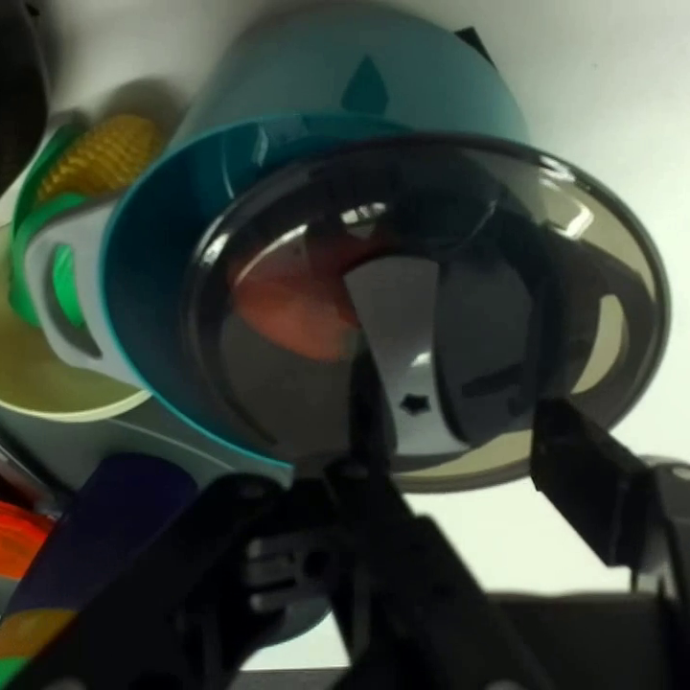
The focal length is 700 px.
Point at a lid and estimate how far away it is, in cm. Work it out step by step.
Position in the image: (424, 290)
Endpoints: (181, 312), (667, 312)
Size in pixels = 667 - 181 = 486 px
True size: about 10.5 cm
Distance from the camera = focal length * true size / size in pixels = 700 * 10.5 / 486 = 15.1 cm
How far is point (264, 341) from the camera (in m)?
0.16
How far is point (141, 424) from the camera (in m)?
0.26
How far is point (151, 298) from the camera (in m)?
0.18
